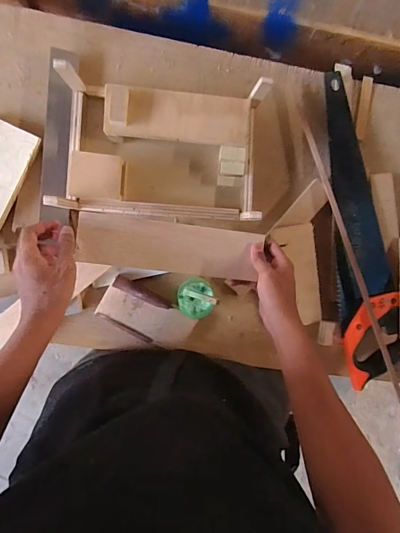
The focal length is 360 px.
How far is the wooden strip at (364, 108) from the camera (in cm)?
64.8
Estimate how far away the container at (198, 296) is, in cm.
59.9
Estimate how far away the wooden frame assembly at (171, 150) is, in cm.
56.3
